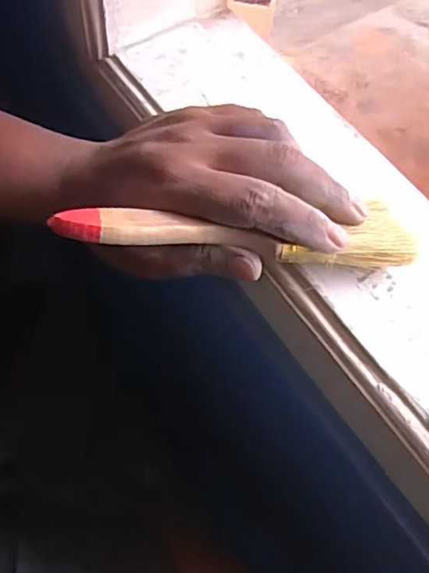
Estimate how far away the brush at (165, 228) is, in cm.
28.3
